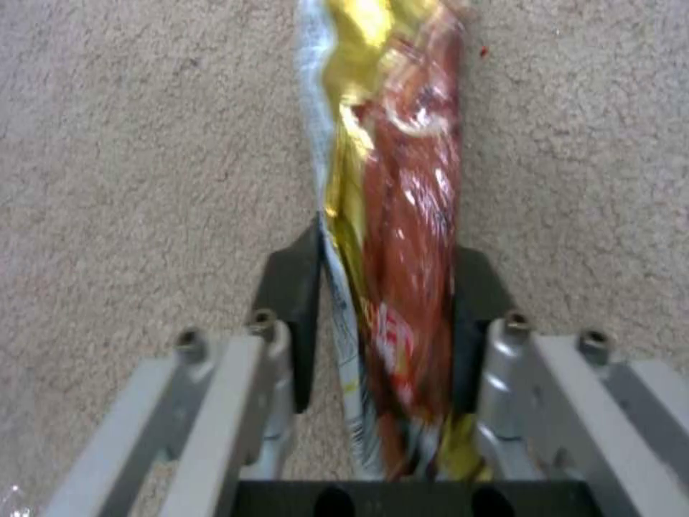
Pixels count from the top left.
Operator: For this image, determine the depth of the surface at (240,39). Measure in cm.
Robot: 15.1 cm
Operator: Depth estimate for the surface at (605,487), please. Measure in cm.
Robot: 5.3 cm
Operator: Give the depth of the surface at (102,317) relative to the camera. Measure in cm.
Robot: 14.3 cm
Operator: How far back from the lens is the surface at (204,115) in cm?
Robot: 14.8 cm
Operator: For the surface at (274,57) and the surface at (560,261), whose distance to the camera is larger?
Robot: the surface at (274,57)
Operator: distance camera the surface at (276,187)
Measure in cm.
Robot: 13.9 cm
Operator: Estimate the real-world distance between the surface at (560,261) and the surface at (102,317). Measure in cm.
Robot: 17.3 cm
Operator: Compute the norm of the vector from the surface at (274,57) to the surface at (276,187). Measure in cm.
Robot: 4.3 cm
